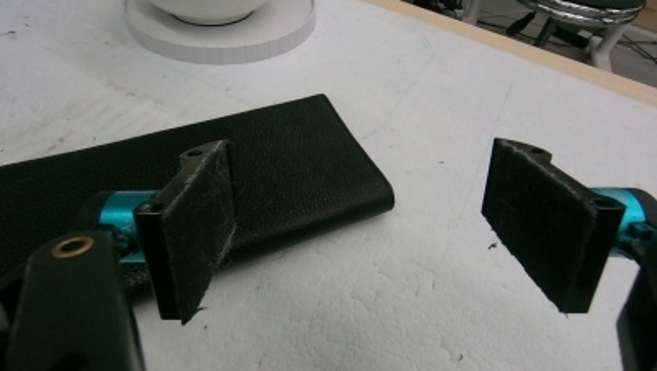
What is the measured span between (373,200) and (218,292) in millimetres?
89

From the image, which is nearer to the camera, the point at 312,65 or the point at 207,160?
the point at 207,160

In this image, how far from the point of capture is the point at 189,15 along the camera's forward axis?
275 mm

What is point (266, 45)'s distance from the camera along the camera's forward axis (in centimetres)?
28.8

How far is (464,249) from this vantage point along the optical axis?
0.195 m

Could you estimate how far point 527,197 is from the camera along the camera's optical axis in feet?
0.300

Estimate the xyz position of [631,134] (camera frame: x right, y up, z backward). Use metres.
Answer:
(0.232, 0.039, -0.270)

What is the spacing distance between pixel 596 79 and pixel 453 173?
220mm

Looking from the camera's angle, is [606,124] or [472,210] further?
[606,124]

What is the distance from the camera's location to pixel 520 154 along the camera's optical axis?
0.311 ft

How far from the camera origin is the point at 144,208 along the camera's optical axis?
0.074 meters

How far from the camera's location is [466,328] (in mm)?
168

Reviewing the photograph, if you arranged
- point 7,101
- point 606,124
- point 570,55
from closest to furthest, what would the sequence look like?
point 7,101, point 606,124, point 570,55

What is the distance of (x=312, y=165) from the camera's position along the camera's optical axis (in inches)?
7.88

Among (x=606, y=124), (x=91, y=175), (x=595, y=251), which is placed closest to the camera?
(x=595, y=251)

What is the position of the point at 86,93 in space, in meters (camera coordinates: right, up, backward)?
(-0.169, 0.065, -0.250)

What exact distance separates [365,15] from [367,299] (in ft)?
0.952

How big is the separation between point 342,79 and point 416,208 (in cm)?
12.9

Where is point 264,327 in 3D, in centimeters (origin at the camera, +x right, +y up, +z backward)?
(-2.8, -6.3, -16.1)

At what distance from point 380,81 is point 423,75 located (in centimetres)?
4.0

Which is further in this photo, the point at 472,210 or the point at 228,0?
the point at 228,0

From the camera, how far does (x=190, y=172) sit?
8.8 cm
